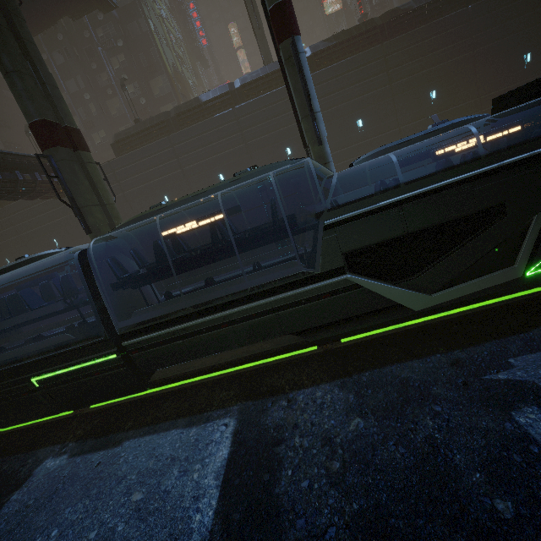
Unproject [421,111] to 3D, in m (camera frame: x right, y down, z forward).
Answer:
(11.84, -12.50, 21.22)

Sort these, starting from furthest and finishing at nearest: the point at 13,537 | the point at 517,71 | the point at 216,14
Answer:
1. the point at 216,14
2. the point at 517,71
3. the point at 13,537

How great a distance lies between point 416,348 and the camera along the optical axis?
7.79m

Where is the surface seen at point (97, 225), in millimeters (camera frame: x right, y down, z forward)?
(-7734, -2023, 12102)

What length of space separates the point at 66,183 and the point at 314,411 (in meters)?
13.1

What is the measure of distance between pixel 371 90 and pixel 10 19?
21.2 metres

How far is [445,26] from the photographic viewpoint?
1944 centimetres

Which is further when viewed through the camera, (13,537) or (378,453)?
(13,537)

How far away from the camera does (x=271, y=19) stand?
9.47m

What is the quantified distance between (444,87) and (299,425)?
84.9ft

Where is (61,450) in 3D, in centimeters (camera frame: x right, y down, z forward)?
(-698, 599, 902)

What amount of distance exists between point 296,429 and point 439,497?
305 centimetres

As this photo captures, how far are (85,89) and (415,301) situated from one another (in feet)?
135

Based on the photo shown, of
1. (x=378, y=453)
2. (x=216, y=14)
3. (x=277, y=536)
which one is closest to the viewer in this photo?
(x=277, y=536)

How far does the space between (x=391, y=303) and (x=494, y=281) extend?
264cm

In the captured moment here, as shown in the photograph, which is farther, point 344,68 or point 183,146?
point 183,146

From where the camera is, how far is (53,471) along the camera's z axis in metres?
8.17

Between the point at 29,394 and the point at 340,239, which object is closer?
the point at 340,239

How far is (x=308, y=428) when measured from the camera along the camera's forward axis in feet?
21.2

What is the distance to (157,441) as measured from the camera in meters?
7.84

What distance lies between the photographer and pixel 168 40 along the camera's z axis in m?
35.9

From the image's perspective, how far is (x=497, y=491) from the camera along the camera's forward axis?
4.22 metres

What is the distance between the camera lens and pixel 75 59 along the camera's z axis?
100 ft
